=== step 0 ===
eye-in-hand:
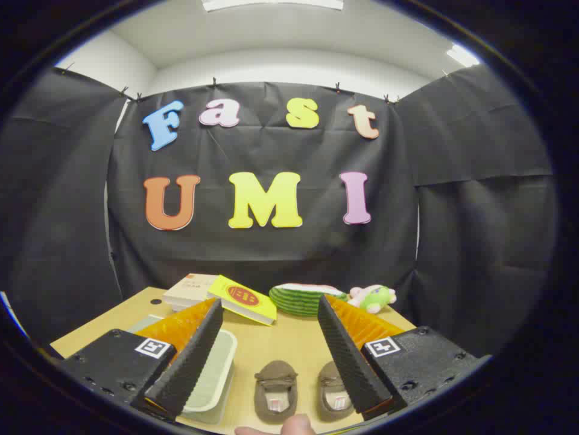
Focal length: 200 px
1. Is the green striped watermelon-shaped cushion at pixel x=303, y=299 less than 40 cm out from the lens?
nope
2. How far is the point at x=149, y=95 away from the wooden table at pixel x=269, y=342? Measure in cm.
196.8 cm or so.
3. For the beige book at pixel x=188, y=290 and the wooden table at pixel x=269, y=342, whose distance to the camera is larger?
The beige book sits farther back.
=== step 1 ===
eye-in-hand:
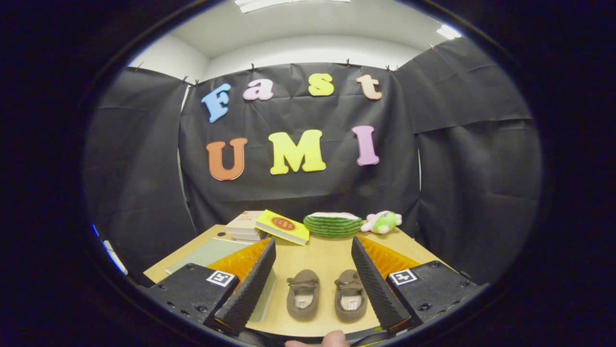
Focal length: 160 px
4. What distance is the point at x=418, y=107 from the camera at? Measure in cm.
The point at x=418, y=107 sits about 95.3 cm away.
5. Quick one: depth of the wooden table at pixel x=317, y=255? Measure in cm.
I'd estimate 60.8 cm.
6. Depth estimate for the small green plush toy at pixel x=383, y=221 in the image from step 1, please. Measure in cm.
71.8 cm.
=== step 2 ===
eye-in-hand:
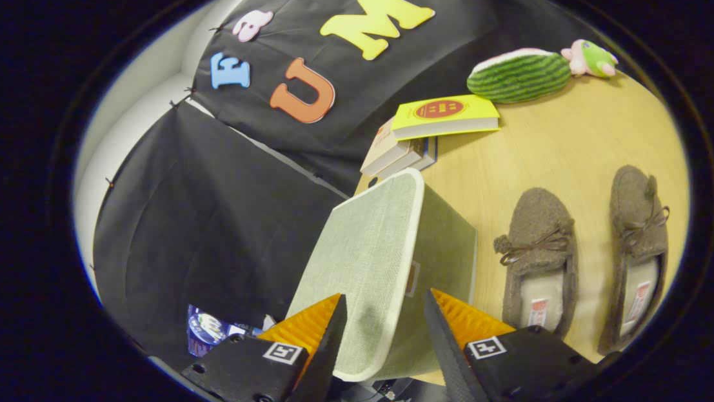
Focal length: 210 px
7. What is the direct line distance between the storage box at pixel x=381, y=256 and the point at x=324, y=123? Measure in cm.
91.9 cm
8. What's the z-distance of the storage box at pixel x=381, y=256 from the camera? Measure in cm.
The camera is 17.9 cm from the storage box at pixel x=381, y=256.
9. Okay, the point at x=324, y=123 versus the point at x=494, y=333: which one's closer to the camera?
The point at x=494, y=333, I think.
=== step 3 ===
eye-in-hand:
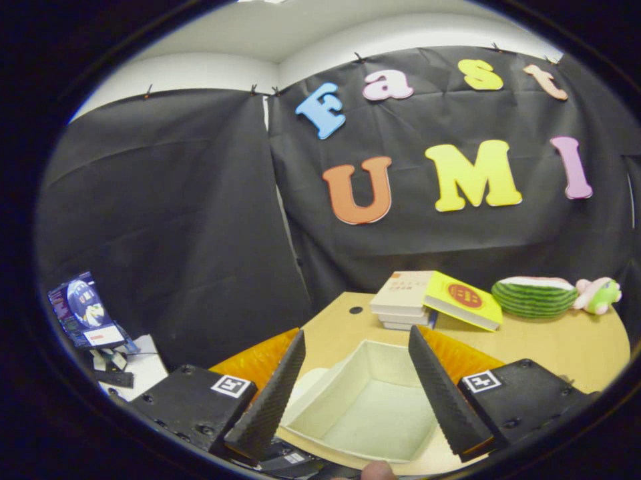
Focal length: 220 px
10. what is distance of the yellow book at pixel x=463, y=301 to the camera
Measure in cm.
Around 52.2 cm.
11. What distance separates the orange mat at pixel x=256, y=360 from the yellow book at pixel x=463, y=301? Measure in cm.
Somewhere around 63.5 cm.
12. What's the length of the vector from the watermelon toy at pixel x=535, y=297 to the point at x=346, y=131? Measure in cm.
Approximately 114.1 cm.
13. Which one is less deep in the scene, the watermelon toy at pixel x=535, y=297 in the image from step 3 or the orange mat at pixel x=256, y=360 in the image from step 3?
The orange mat is closer.
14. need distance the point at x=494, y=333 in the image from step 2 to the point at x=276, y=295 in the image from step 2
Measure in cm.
111.8 cm or so.
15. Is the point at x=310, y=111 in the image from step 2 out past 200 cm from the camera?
nope
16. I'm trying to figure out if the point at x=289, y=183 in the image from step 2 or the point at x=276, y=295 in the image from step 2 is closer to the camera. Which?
Pretty sure it's the point at x=276, y=295 in the image from step 2.
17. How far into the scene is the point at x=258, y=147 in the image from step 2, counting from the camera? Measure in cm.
Its depth is about 115.9 cm.
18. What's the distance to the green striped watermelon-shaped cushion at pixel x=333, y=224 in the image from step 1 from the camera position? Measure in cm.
Around 73.5 cm.
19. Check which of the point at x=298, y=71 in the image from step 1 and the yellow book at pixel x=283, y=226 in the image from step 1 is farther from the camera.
The more distant is the point at x=298, y=71 in the image from step 1.
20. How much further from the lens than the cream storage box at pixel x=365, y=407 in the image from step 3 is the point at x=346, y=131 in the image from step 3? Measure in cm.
It's 66.4 cm farther away.
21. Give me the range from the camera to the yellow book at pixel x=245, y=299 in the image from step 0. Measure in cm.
66.7 cm, roughly.
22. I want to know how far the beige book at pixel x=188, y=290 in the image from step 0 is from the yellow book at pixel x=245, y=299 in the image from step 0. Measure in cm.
~22.5 cm
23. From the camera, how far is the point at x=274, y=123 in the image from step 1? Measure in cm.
About 106.7 cm from the camera.
